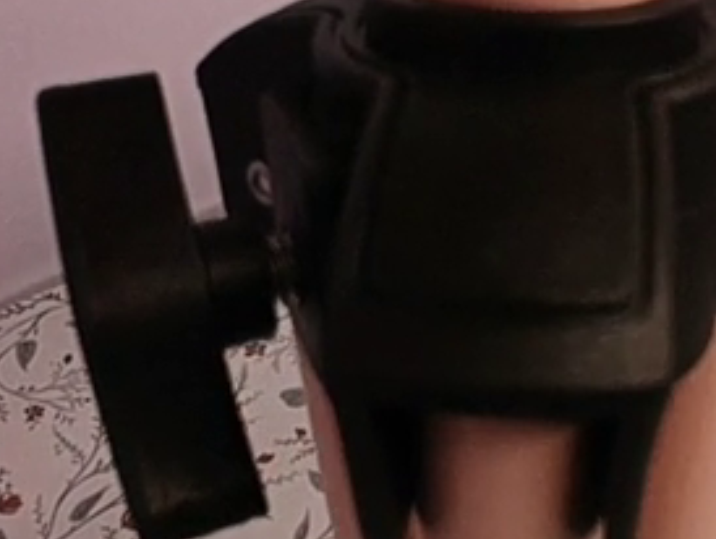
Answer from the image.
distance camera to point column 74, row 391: 534 millimetres
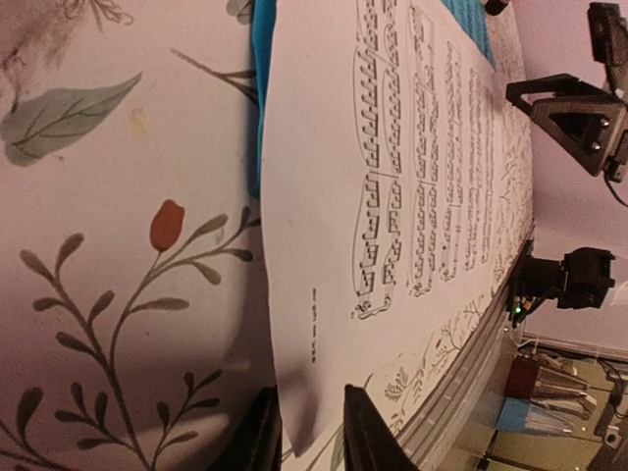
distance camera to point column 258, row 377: 91 millimetres
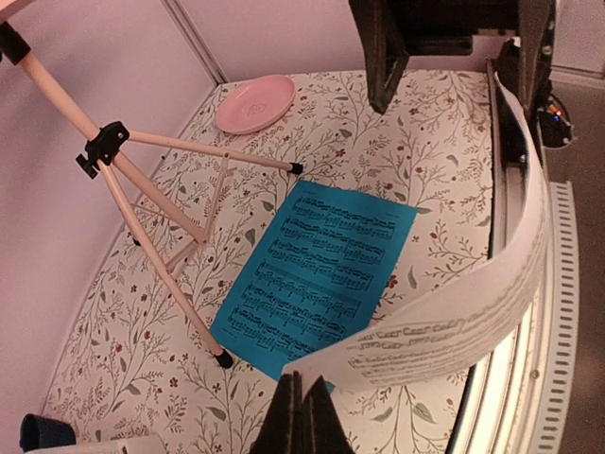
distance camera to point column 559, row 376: 256 millimetres
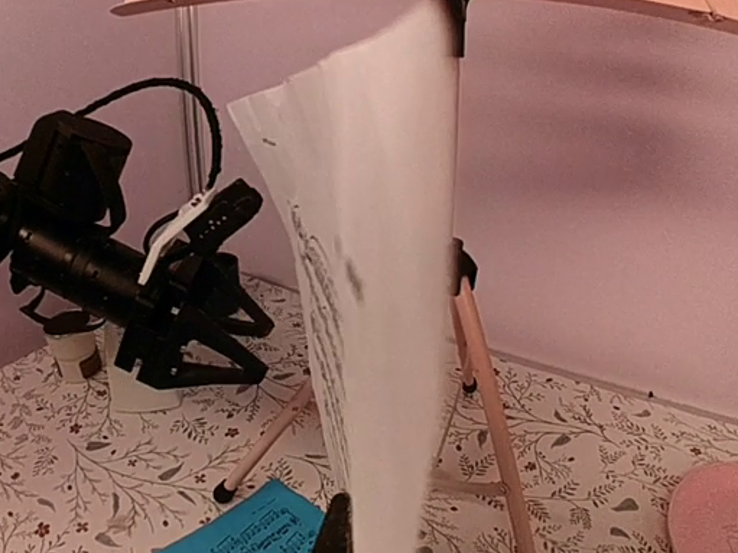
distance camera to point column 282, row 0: 717 millimetres
